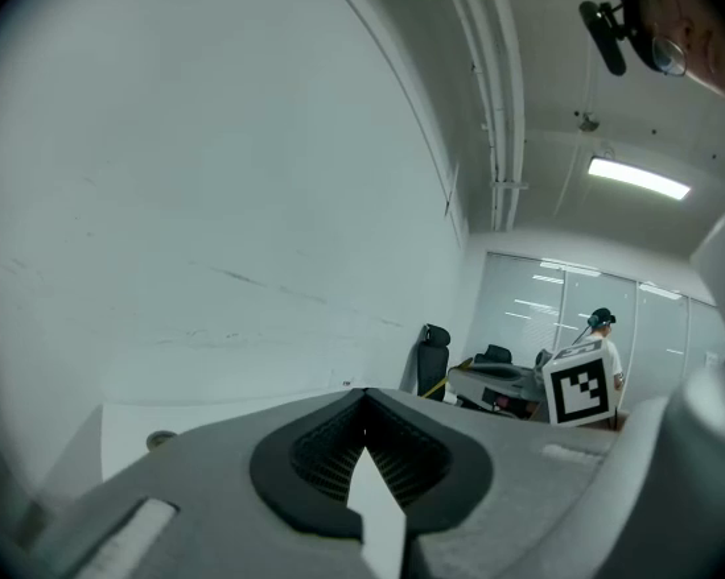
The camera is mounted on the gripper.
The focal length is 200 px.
How far off is the surface at (486, 358) from whoever took this picture? (Unit: centimetres) Reply in plain English.
Answer:
Close to 195.1 cm.
How far off is the surface at (412, 300) from whoever took this picture? (Unit: centimetres) Reply in plain English.
Answer:
Close to 124.2 cm.
How far off is the surface at (252, 121) from whoever took this picture? (Unit: centimetres) Reply in plain English.
Answer:
Close to 33.3 cm.
How far off is the surface at (390, 136) from whoever took this picture? (Unit: centimetres) Reply in plain English.
Answer:
Close to 73.0 cm.
How far off is the surface at (542, 195) from whoever took this picture? (Unit: centimetres) Reply in plain English.
Answer:
Close to 208.5 cm.
How far off is the surface at (226, 202) from whoever took this picture? (Unit: centimetres) Reply in plain English.
Answer:
Close to 34.8 cm.
Looking at this photo, what's the depth of the surface at (344, 251)? (Unit: centimetres) Reply in plain English.
Answer:
It's roughly 66.2 cm from the lens.
